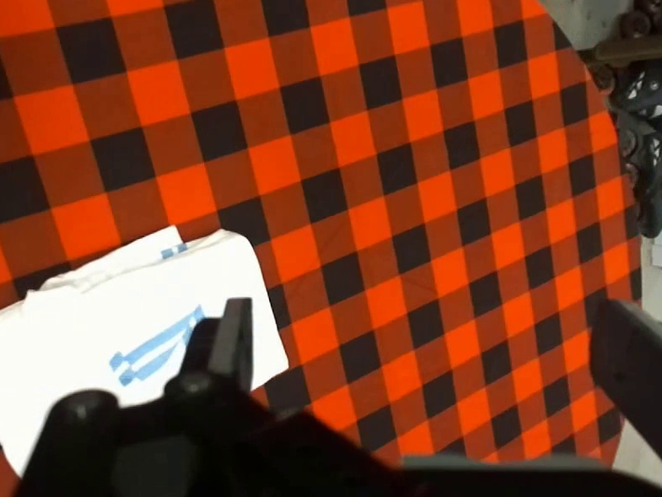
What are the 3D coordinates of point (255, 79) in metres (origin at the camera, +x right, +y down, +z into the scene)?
(-0.061, -0.136, 0.498)

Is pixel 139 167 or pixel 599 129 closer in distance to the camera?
pixel 139 167

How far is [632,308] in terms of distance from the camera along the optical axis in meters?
0.152

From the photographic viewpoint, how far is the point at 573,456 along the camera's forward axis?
74.7 cm

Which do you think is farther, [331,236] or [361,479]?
[331,236]

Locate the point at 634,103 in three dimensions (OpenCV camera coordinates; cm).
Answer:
(78.5, -37.6, 164.4)

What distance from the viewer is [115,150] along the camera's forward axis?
0.452 meters

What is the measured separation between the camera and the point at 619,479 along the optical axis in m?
0.097

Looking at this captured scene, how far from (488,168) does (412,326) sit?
17.5 centimetres

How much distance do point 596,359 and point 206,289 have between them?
1.229 ft

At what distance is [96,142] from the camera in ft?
1.462

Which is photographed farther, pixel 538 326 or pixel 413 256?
pixel 538 326

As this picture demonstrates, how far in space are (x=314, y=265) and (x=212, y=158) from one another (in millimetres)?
131

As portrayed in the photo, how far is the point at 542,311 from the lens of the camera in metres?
0.688

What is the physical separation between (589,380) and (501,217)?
250 millimetres

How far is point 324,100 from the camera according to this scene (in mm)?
529

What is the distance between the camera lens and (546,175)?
662 millimetres

